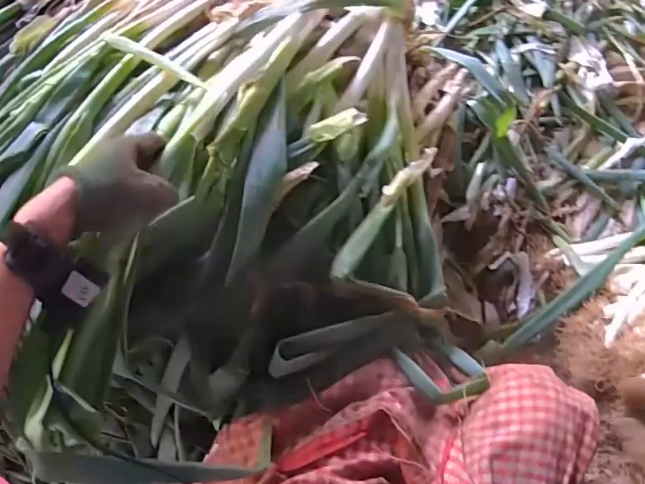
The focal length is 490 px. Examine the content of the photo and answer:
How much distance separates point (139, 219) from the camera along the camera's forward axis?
16.10 inches

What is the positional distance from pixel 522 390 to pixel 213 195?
39.8 centimetres

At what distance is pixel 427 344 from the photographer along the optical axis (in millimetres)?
668

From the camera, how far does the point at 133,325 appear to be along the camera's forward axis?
0.482 metres

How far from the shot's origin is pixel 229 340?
50.3cm

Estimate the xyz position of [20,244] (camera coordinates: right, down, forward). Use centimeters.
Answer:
(-21.8, -0.1, 30.5)

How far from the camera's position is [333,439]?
0.526m

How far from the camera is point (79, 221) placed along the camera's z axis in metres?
0.354

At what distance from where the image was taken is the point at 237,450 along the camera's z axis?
1.755 feet

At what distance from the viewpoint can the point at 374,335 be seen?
22.55 inches

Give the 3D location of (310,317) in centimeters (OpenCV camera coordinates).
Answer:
(-1.5, 9.0, 58.2)

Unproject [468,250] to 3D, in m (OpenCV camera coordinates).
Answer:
(0.301, 0.016, 0.982)

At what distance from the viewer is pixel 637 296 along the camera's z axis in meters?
0.762
